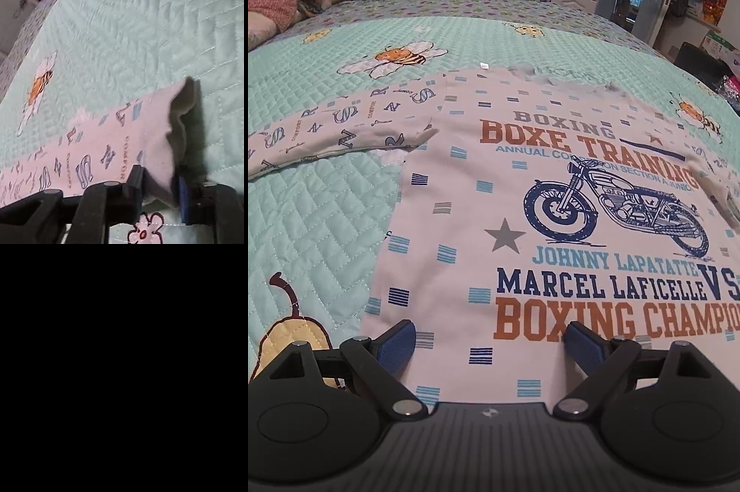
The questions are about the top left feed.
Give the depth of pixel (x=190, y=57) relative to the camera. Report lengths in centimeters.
16.7
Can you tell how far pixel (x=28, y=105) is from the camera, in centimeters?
49.8
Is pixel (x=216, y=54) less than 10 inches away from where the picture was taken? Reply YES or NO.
YES.
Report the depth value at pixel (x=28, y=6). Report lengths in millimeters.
2211
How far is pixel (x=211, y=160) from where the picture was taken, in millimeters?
125
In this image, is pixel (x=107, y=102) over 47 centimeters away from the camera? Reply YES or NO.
NO.
